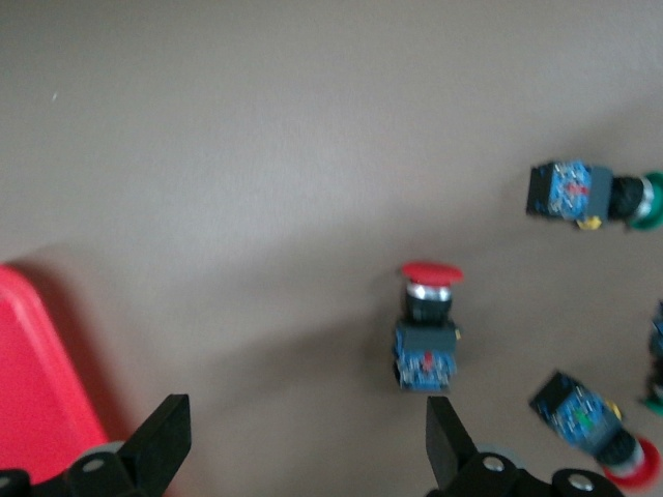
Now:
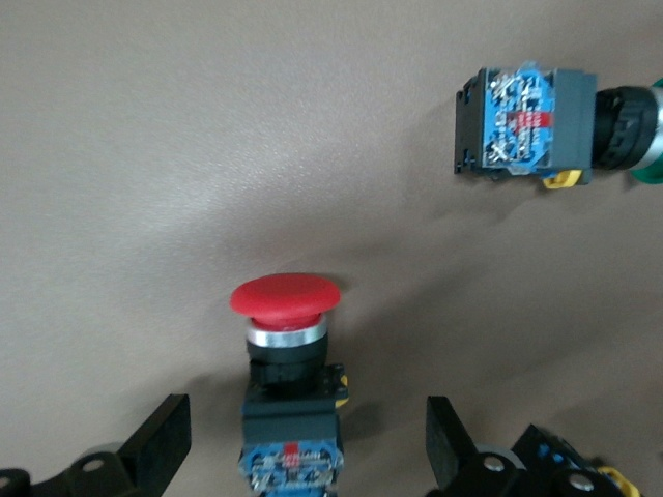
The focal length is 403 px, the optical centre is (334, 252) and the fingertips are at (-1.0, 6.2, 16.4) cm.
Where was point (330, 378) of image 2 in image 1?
[449, 324]
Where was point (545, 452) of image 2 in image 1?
[566, 385]
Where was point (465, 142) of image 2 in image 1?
[537, 198]
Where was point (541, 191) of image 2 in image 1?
[576, 229]
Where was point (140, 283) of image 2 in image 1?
[327, 257]
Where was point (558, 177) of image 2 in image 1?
[587, 222]
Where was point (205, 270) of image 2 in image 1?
[375, 253]
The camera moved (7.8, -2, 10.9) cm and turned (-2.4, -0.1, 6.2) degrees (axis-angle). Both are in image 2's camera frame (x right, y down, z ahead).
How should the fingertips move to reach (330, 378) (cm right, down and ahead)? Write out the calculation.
Match in image 1: (449, 324)
Lens distortion: small
Without the rotation = (449, 324) rotated by (2.4, 0.1, -6.2) degrees = (455, 294)
Parallax in x = 455 - 330 = 125 px
Pixels from centre = 455 - 334 = 121 px
Depth = (focal length · move right - pixels from centre · move ahead) / parallax = (403 · 7.8 - 121 · 10.9) / 125 = (3143.4 - 1318.9) / 125 = 1824.5 / 125 = 14.6 cm
Right of the camera = (x - centre x) · depth / focal length = (330 - 334) · 14.6 / 403 = -0.1 cm
Down from the camera = (y - centre y) · depth / focal length = (378 - 252) · 14.6 / 403 = 4.6 cm
Offset = (right, down, depth) - fingertips = (-0.1, 4.6, 14.6) - (-1.0, 6.2, 16.4) = (0.9, -1.6, -1.8) cm
Is that point where the fingertips would close? maybe
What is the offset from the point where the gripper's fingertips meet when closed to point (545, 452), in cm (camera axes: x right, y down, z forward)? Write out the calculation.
Match in image 1: (566, 385)
Lens distortion: small
Without the rotation = (566, 385) rotated by (2.4, 0.1, -6.2) degrees = (576, 341)
Parallax in y = 341 - 452 = -111 px
Pixels from centre = 341 - 252 = 89 px
Depth = (focal length · move down - pixels from centre · move ahead) / parallax = (403 · (-2) - 89 · 10.9) / (-111) = (-806 - 970.1) / (-111) = -1776.1 / (-111) = 16.0 cm
Right of the camera ≈ 8.5 cm
Down from the camera ≈ 8.1 cm
Offset = (right, down, depth) - fingertips = (8.5, 8.1, 16.0) - (-1.0, 6.2, 16.4) = (9.5, 1.9, -0.4) cm
Is that point where the fingertips would close? no
